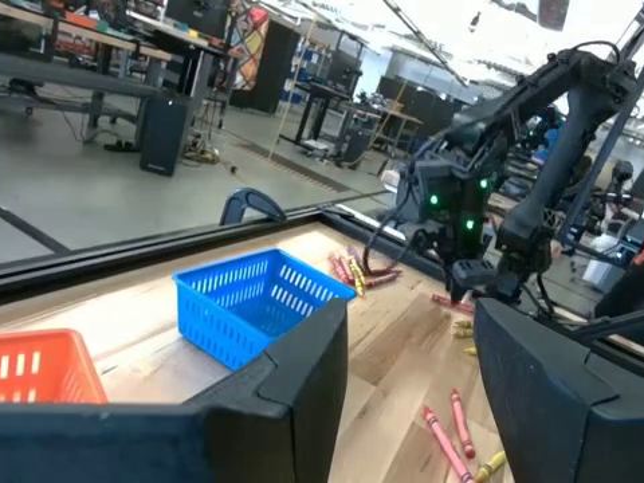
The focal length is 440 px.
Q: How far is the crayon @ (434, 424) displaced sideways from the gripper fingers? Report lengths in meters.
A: right: 0.039 m
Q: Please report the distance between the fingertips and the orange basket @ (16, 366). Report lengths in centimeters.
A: 26.0 cm
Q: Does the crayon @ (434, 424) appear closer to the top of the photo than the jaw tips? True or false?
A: false
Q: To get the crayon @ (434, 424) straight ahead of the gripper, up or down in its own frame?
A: down
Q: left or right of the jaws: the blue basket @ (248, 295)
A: left
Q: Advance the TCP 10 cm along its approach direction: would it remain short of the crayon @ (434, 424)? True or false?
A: true
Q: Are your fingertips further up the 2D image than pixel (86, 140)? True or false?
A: false
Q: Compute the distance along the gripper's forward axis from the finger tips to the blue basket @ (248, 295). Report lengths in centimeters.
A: 32.2 cm
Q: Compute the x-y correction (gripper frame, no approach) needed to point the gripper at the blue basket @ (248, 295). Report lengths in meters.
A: left: 0.150 m, down: 0.154 m
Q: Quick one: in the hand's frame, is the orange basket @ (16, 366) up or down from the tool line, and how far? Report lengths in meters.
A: down: 0.094 m
